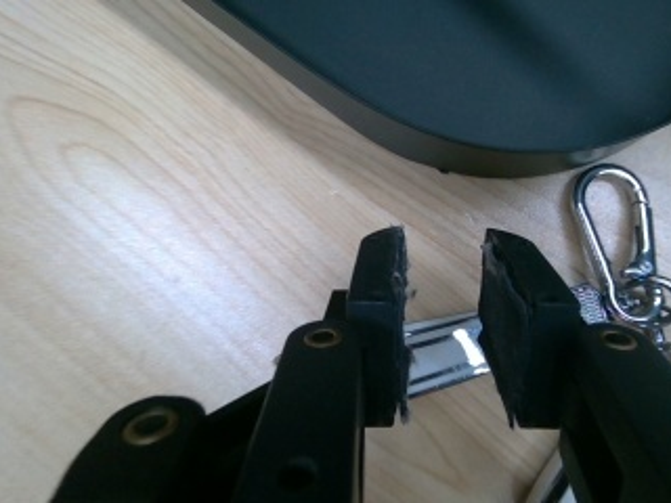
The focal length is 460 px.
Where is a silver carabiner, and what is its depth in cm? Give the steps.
Location: (640, 309)
Edges: (591, 259), (654, 236)
Size in pixels = sqrt((654 - 591)^2 + (259 - 236)^2) = 67 px
Physical size ≈ 1.9 cm
Distance from the camera = focal length * physical size / size in pixels = 460 * 1.9 / 67 = 13.0 cm
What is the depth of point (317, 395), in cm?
5.9
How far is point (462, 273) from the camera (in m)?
0.133
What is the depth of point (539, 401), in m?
0.078
